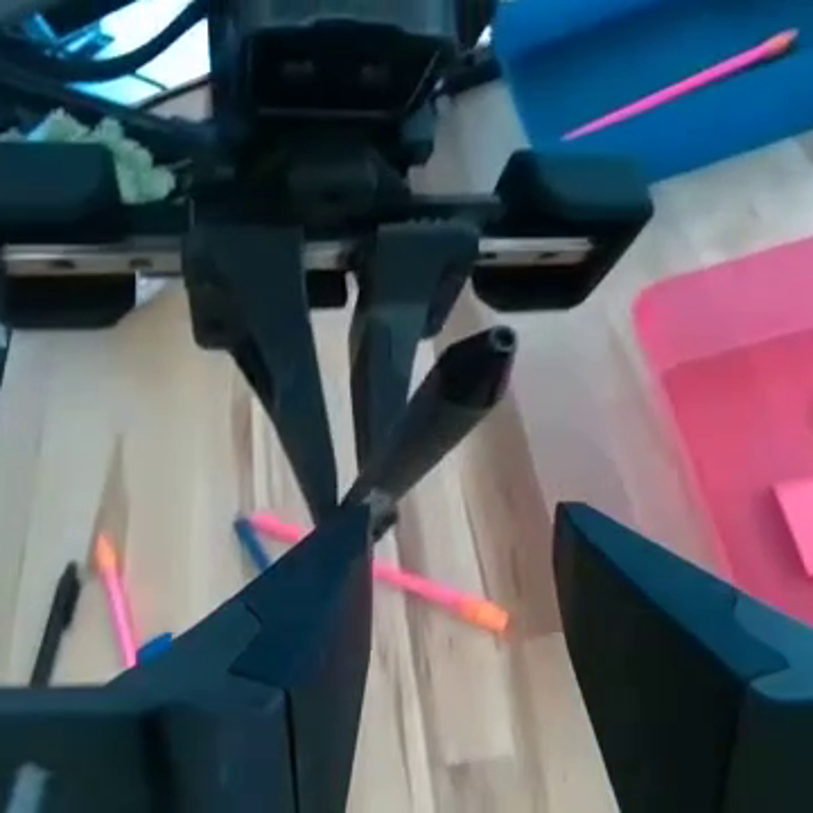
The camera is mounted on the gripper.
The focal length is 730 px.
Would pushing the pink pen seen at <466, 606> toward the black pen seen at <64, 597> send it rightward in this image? no
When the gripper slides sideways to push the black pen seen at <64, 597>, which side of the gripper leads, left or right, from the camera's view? left
